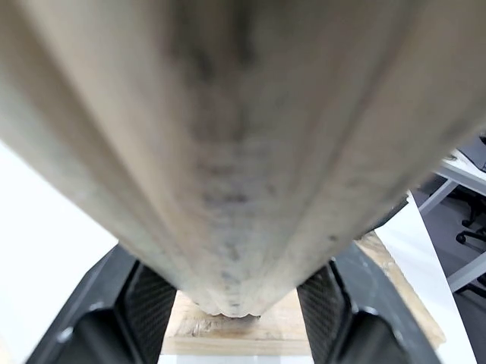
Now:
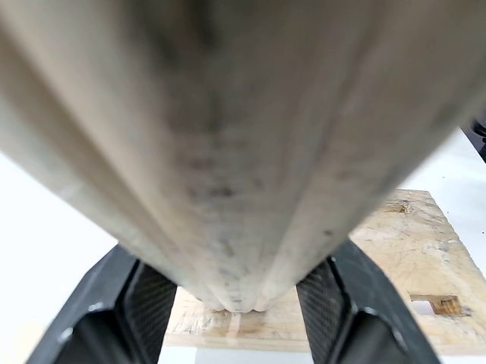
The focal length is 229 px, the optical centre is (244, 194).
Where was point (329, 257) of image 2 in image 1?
on the gripper
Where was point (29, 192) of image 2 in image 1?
[11, 167]
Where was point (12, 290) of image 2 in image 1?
out of view
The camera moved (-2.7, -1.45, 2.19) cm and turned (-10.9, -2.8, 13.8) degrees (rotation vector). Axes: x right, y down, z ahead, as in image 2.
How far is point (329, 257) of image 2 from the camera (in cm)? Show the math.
Same point in image 1: it moves with the camera, so can't triangulate
Depth by eye ≈ 6.4 cm
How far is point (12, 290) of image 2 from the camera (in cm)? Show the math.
Same point in image 1: out of view, so can't triangulate
Depth by eye ≈ 15.7 cm
